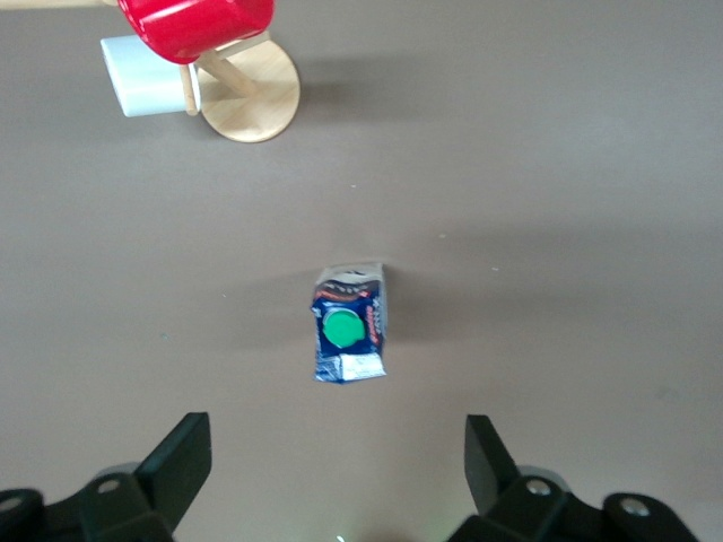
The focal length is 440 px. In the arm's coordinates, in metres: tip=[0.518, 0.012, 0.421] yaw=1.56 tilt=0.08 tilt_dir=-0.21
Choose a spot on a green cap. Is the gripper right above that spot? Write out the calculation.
Green cap: at (342, 324)
Where the gripper would land: (357, 299)
Gap right in the picture ≈ -0.013 m
Gap up in the picture ≈ -0.018 m
Picture right, in the arm's axes = (cos(yaw), sin(yaw)) = (cos(1.56), sin(1.56)) = (0.011, 1.000)
Picture up, in the arm's axes = (-sin(yaw), cos(yaw)) = (-1.000, 0.011)
Move = gap right × picture right + gap up × picture up = -0.013 × (0.011, 1.000) + (-0.018) × (-1.000, 0.011) = (0.018, -0.013) m
Goal = tip + move = (0.518, 0.012) + (0.018, -0.013) = (0.536, -0.001) m
Distance to move = √(0.018² + (-0.013)²) = 0.022 m
Lined up (within 0.02 m)? 0.022 ≥ 0.02, so no
